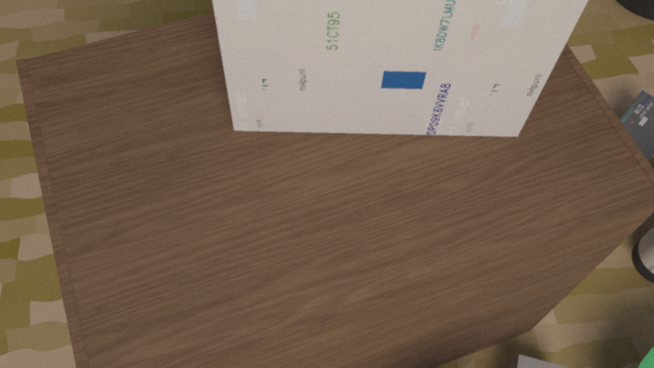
is the spot at pixel (x=463, y=320) behind the spot at pixel (x=417, y=238) depth-wise
yep
Estimate how far the spot at pixel (x=651, y=255) lies from the spot at pixel (x=417, y=238) in the physical scene. Answer in centimeters.
34.4 centimetres
Find out if the spot at pixel (x=651, y=255) is farther than 20 centimetres from the camera
yep
Is the spot at pixel (x=515, y=317) more in the foreground than the spot at pixel (x=541, y=108)?
nope
Please tell me the depth of the spot at pixel (x=562, y=147) as seen from the camera. Answer in centimeters.
38.1 centimetres
Find the depth of the spot at pixel (x=385, y=358). Answer in centimeters.
45.9 centimetres
